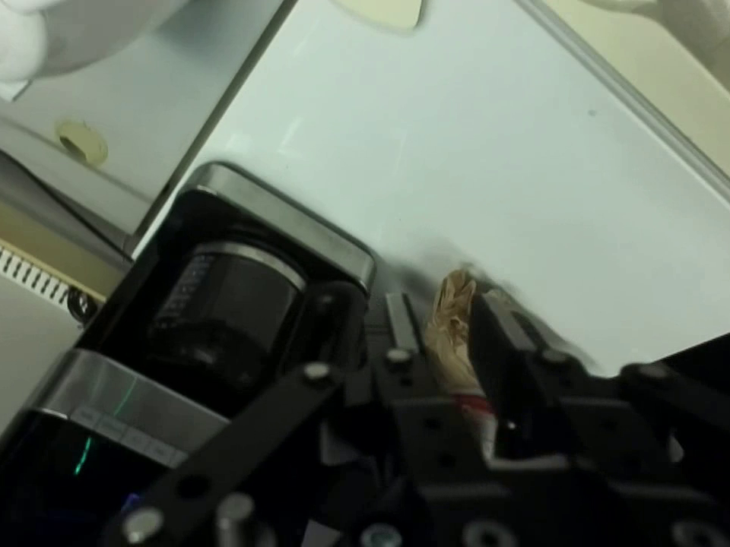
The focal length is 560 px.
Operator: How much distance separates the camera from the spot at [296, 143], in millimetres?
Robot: about 483 mm
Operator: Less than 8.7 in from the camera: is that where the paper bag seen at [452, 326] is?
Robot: nope
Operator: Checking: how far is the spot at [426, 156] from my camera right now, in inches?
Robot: about 18.2 in
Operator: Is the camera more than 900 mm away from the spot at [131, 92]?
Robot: nope
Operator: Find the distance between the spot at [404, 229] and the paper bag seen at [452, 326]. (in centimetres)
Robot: about 10.0 cm
